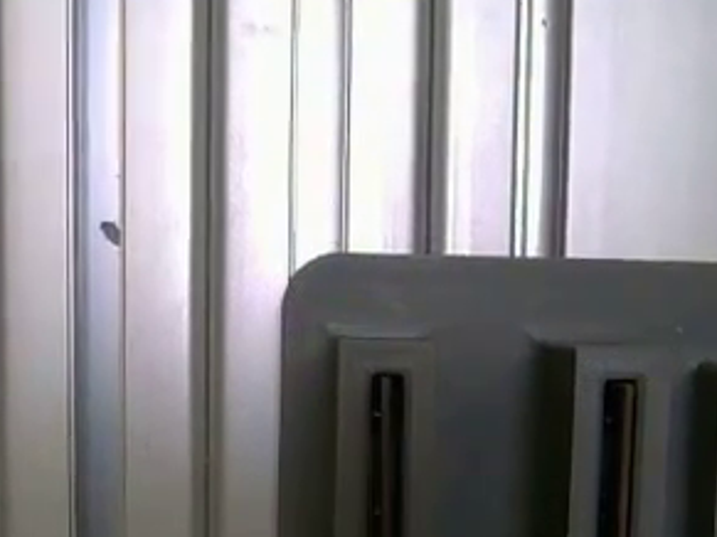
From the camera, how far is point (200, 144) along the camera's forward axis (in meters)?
0.176

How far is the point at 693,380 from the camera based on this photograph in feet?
0.552

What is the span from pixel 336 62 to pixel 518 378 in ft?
0.211

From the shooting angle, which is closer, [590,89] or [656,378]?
[656,378]

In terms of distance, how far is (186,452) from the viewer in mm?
172

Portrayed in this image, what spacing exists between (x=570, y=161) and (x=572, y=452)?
5.6 cm

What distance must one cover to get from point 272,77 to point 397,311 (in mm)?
48

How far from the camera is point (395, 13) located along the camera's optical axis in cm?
18.0

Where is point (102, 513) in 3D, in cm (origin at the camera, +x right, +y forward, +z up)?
(-4.7, 17.2, -4.5)

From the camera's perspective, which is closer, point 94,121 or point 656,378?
point 656,378

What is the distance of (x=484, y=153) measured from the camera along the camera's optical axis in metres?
0.179

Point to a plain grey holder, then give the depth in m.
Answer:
[506,323], 0.168 m

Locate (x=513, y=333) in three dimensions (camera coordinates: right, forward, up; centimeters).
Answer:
(2.6, 16.8, -1.1)

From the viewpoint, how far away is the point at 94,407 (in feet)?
0.567

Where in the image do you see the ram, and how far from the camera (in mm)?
[380, 511], 162 mm

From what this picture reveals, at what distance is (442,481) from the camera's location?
0.542ft

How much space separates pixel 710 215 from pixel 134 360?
10.7 centimetres

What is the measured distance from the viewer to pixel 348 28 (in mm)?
180
